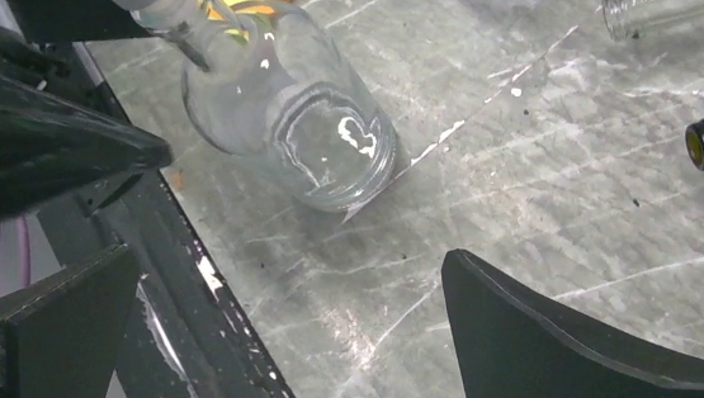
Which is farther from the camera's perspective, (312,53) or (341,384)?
(341,384)

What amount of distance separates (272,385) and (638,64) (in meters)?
0.332

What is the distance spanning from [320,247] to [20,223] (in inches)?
12.34

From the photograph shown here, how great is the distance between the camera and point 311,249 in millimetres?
412

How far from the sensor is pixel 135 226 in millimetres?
467

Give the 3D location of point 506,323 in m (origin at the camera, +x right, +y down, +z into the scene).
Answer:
(0.028, 0.023, 0.104)

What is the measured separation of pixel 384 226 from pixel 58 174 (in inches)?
9.33

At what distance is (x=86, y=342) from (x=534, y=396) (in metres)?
0.089

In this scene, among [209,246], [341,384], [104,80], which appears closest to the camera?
[341,384]

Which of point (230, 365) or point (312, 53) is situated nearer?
point (312, 53)

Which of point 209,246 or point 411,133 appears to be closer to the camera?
point 411,133

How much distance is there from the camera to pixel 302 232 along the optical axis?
0.418m

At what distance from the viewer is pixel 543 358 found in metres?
0.088

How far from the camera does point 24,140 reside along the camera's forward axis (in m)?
0.194

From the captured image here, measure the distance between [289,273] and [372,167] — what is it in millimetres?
106

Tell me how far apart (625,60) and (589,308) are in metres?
0.165

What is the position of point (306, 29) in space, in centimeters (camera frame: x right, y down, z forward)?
(-2.5, -8.9, 28.8)

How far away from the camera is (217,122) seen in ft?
0.909

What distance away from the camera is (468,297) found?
0.127m

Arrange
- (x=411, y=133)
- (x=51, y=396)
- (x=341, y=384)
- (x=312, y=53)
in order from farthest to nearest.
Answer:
(x=411, y=133) > (x=341, y=384) > (x=312, y=53) > (x=51, y=396)

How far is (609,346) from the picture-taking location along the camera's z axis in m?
0.084

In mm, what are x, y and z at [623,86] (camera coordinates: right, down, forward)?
(176, -73, 371)

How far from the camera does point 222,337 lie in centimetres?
41.7
